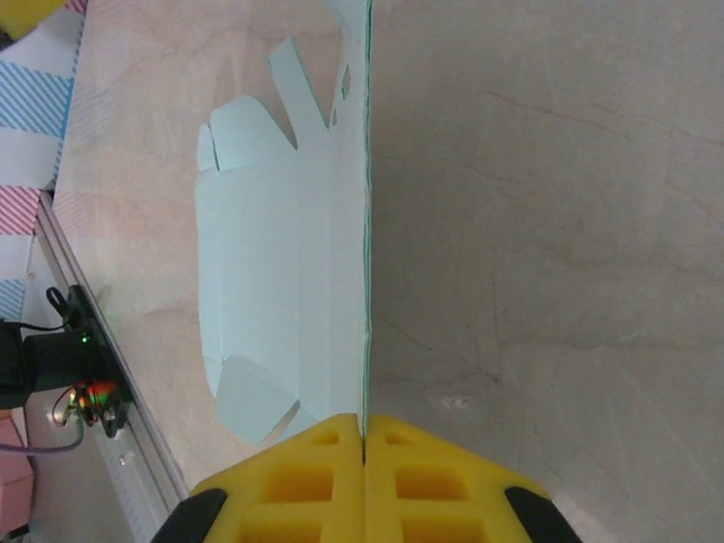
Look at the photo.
1. Give me the depth of the point at (405, 149). Use cm. No need to be exact. Leave out the unit.
23
2. depth of the point at (62, 112)
Use cm. No need to be exact. Leave out the unit.
63
3. Could you estimate how far the point at (342, 50) is from the camera (cm)? No need to be exact. Leave out the unit.
25
4. how far the point at (342, 50) from the point at (62, 112)
Use cm. No need to be exact. Leave out the unit.
57
5. How far are the point at (572, 226) and the point at (543, 433) from each other (cm)? No need to be exact. Leave out the unit.
9
6. distance from camera to the point at (543, 433) (cm)? No need to be exact. Leave out the unit.
18
7. Does the camera see the point at (109, 98) from a shorter distance than the point at (572, 226)? Yes or no?
No
